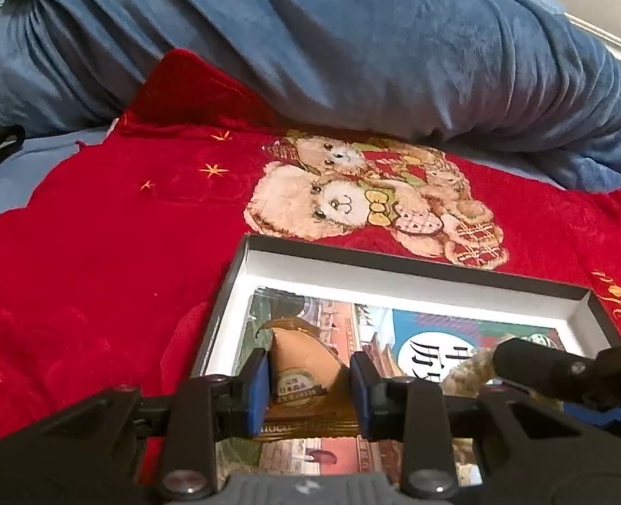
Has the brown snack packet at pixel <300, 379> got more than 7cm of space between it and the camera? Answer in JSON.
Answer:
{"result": true}
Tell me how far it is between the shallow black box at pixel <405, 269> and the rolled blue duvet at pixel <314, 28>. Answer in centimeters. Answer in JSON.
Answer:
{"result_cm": 35.6}
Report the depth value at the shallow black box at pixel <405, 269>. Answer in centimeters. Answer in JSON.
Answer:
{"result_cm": 33.1}
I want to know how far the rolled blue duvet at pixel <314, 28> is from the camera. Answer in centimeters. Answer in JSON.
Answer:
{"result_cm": 49.8}
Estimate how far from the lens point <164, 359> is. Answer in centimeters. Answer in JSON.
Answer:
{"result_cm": 24.6}
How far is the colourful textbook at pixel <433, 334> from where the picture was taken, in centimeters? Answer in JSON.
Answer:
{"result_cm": 30.5}
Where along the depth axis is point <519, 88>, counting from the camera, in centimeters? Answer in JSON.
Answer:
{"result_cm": 55.2}
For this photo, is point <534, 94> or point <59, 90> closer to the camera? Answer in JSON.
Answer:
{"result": "point <59, 90>"}
